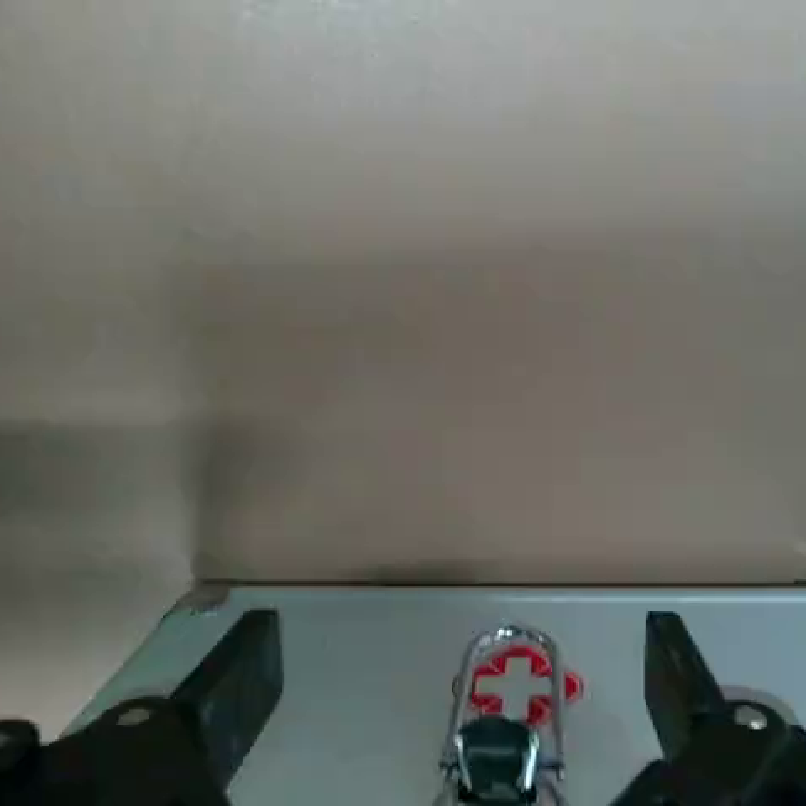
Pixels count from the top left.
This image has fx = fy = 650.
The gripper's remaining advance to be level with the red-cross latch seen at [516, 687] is 0.5 in.
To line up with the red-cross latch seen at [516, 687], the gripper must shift right.
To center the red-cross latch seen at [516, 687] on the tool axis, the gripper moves 0.5 in right and 1.0 in down.
